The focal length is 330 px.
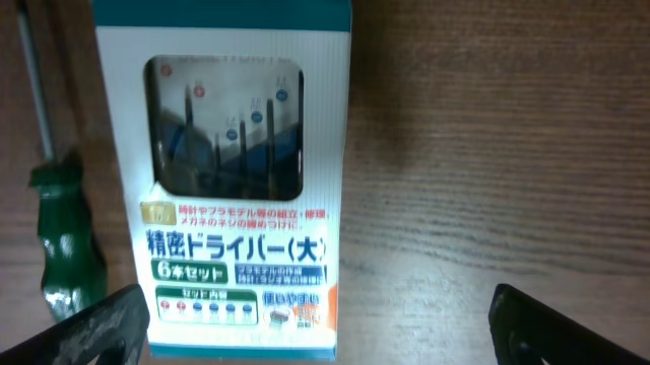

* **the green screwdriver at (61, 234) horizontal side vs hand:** left
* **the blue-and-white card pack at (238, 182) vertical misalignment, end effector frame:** up by 2.5cm
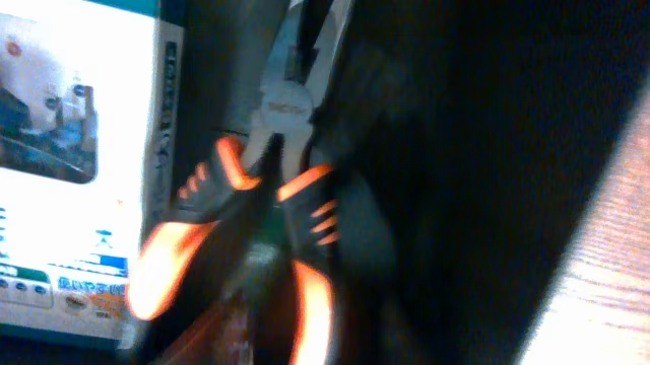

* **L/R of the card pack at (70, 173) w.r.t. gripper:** left
